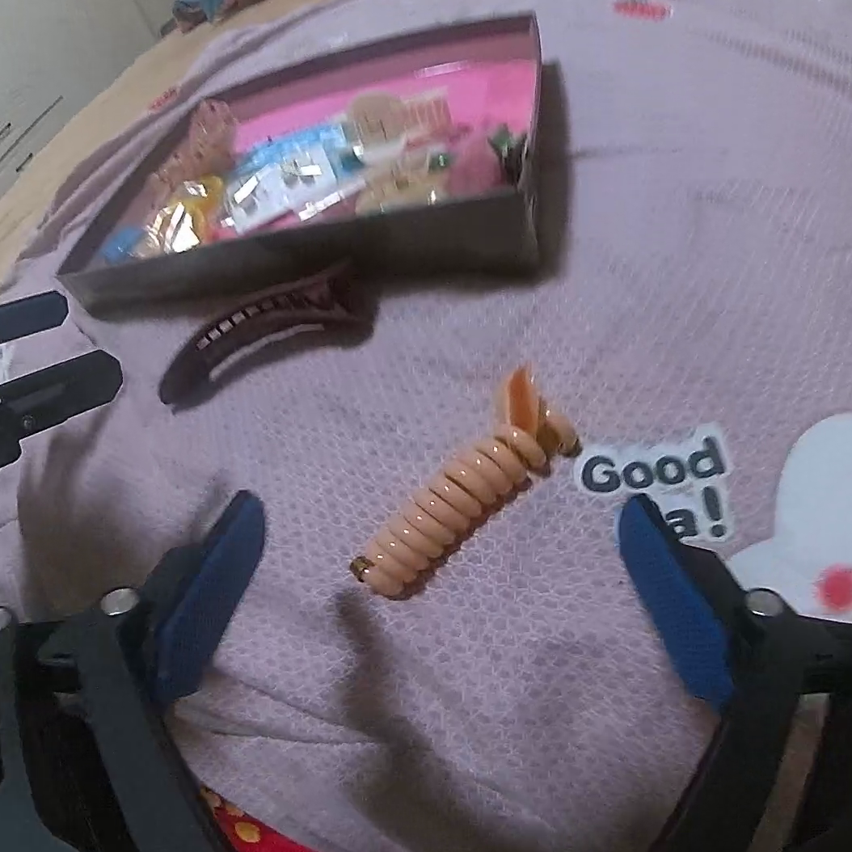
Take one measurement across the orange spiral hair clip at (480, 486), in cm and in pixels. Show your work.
Real size ≈ 7.4 cm
Opposite edges: (386, 598), (548, 407)
Size in pixels = √((548 − 386)² + (598 − 407)²) = 250 px
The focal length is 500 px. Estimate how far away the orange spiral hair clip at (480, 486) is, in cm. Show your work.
Depth = focal length × real size ÷ size in pixels = 500 × 7.4 ÷ 250 = 14.8 cm
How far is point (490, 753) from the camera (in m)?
0.105
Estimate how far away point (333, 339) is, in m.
0.203
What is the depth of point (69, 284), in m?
0.254
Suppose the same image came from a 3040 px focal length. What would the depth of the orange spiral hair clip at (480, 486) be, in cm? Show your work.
Depth = focal length × real size ÷ size in pixels = 3040 × 7.4 ÷ 250 = 90.0 cm
